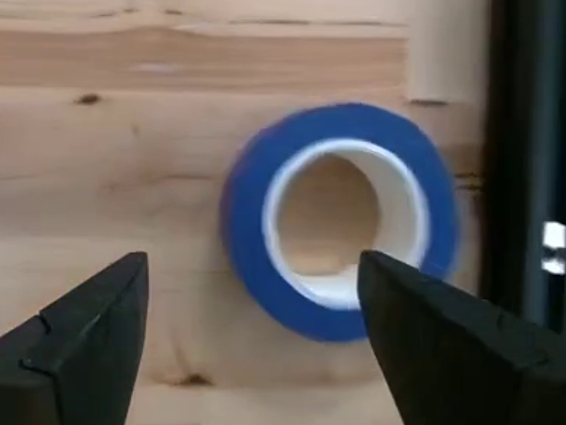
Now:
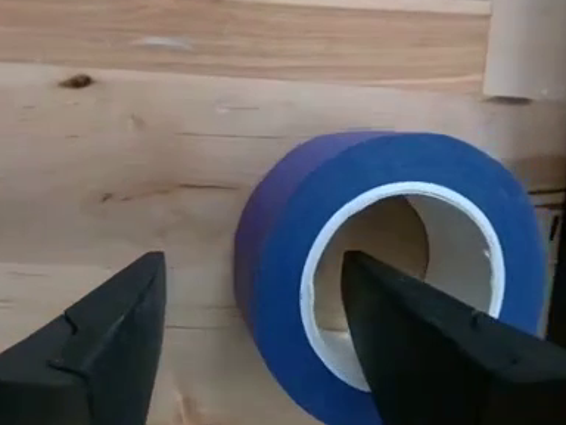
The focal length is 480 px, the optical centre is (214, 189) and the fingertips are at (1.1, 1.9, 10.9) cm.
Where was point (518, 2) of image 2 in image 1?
[430, 27]
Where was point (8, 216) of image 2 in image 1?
[38, 202]
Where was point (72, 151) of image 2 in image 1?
[86, 152]
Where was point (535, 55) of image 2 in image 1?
[447, 67]
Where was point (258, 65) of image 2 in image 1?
[226, 83]
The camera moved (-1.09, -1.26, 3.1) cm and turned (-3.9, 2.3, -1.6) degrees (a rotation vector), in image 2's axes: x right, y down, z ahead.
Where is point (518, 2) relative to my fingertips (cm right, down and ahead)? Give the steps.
Match in image 1: (430, 27)
Lens distortion: small
Without the rotation = (430, 27) rotated by (3.9, -2.3, 1.6) degrees = (417, -1)
Shift in x = 417 - 518 = -101 px
Pixels from centre = 417 - 214 = 203 px
Depth = (focal length * move right - pixels from centre * move ahead) / shift = (480 * (-1.09) - 203 * 3.1) / (-101) = (-523.2 - 629.3) / (-101) = -1152.5 / (-101) = 11.4 cm
Right of the camera = (x - centre x) * depth / focal length = (518 - 214) * 11.4 / 480 = 7.2 cm
Down from the camera = (y - centre y) * depth / focal length = (2 - 189) * 11.4 / 480 = -4.4 cm
Offset = (right, down, depth) - fingertips = (7.2, -4.4, 11.4) - (1.1, 1.9, 10.9) = (6.1, -6.3, 0.5) cm
Between the fingers? no
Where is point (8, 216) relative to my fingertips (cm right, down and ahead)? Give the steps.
Match in image 1: (38, 202)
Lens distortion: small
Without the rotation = (38, 202) rotated by (3.9, -2.3, 1.6) degrees = (16, 164)
Shift in y = 164 - 216 = -52 px
Pixels from centre = 164 - 189 = -25 px
Depth = (focal length * move down - pixels from centre * move ahead) / shift = (480 * (-1.26) - (-25) * 3.1) / (-52) = (-604.8 - (-77.5)) / (-52) = -527.3 / (-52) = 10.1 cm
Right of the camera = (x - centre x) * depth / focal length = (8 - 214) * 10.1 / 480 = -4.3 cm
Down from the camera = (y - centre y) * depth / focal length = (216 - 189) * 10.1 / 480 = 0.6 cm
Offset = (right, down, depth) - fingertips = (-4.3, 0.6, 10.1) - (1.1, 1.9, 10.9) = (-5.4, -1.3, -0.8) cm
Between the fingers? no
